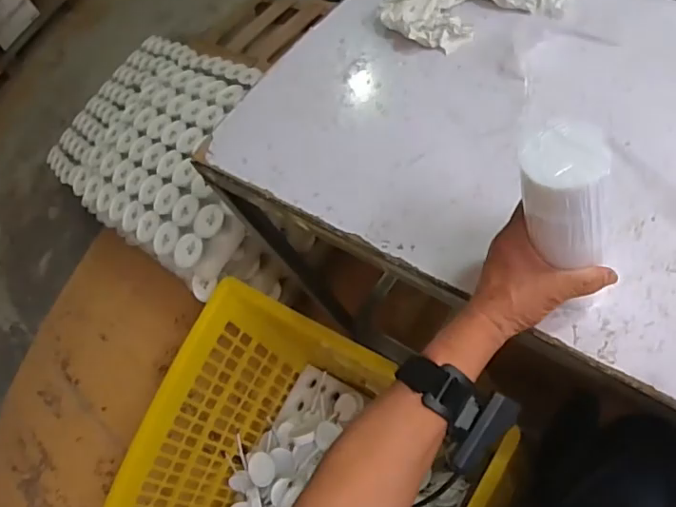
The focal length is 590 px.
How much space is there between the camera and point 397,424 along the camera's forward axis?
1.262ft

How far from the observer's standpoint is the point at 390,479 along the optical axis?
0.373 meters

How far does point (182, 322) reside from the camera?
5.348ft

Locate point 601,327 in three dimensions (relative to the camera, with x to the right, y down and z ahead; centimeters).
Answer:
(22.8, 6.2, 46.7)

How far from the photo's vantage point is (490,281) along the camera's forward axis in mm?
441

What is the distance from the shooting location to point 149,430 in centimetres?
97.1

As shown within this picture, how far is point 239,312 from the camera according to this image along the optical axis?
108.1 centimetres

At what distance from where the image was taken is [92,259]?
1.839 meters

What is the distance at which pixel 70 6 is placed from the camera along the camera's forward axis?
9.643 feet

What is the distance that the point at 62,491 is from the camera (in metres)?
1.417
